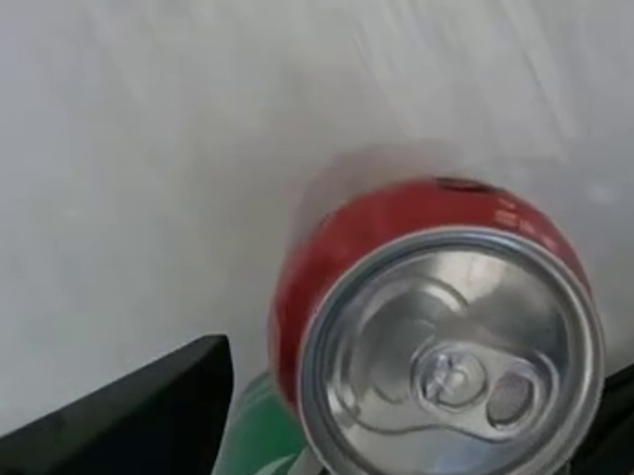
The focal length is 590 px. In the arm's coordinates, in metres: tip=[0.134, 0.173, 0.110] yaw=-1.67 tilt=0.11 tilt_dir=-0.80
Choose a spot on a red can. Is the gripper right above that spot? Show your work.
Red can: pixel (449, 373)
Where the gripper would land: (454, 361)
Offset right in the picture ≈ -0.002 m
Offset up in the picture ≈ 0.002 m
Picture right, in the arm's axes = (cos(yaw), sin(yaw)) = (cos(-1.67), sin(-1.67)) = (-0.099, -0.995)
Picture up, in the arm's axes = (-sin(yaw), cos(yaw)) = (0.995, -0.099)
Move = offset right × picture right + offset up × picture up = -0.002 × (-0.099, -0.995) + 0.002 × (0.995, -0.099) = (0.002, 0.002) m
Goal = tip + move = (0.134, 0.173) + (0.002, 0.002) = (0.136, 0.175) m
Length of the move = √(0.002² + 0.002²) = 0.003 m
Lined up (within 0.02 m)? 0.003 < 0.02, so yes
